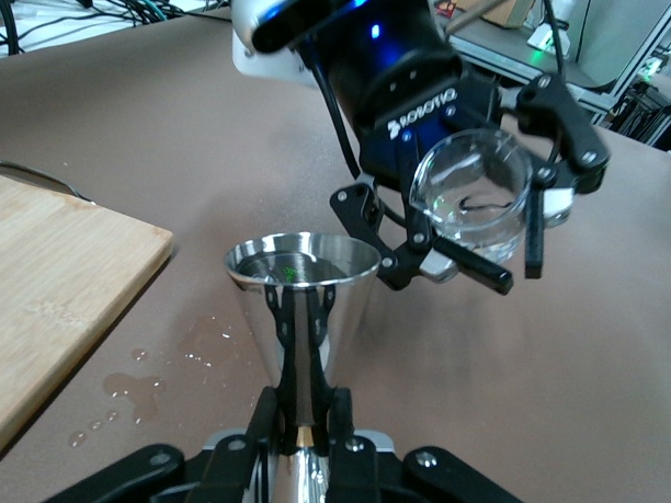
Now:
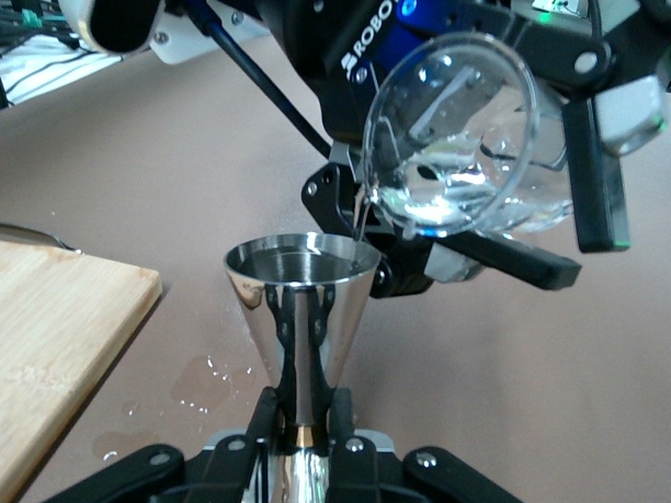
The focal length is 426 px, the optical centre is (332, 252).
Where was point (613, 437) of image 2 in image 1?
[570, 431]
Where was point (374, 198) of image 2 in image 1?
moved
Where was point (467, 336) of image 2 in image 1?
[450, 330]
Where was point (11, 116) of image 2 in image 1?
[22, 63]
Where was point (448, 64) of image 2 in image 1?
moved
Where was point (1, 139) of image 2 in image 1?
[13, 84]
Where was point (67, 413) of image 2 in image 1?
[82, 350]
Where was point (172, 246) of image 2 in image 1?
[182, 211]
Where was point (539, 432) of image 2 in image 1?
[508, 420]
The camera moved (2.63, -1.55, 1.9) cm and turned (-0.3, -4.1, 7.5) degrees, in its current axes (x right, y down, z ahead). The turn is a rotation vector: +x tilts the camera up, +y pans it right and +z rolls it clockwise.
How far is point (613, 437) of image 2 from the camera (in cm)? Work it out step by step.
Same point in image 1: (570, 431)
Lens distortion: small
With the camera's turn undone = (570, 431) rotated by (0.3, 4.1, -7.5) degrees = (634, 401)
Disparity in y = 401 - 437 = -36 px
Pixels from centre = 401 - 252 = 149 px
Depth = (focal length × move down - pixels from centre × move ahead) / disparity = (426 × (-1.55) - 149 × 1.9) / (-36) = (-660.3 - 283.1) / (-36) = -943.4 / (-36) = 26.2 cm
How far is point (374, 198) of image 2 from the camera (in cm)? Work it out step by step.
Same point in image 1: it moved, so can't triangulate
Estimated depth ≈ 17.0 cm
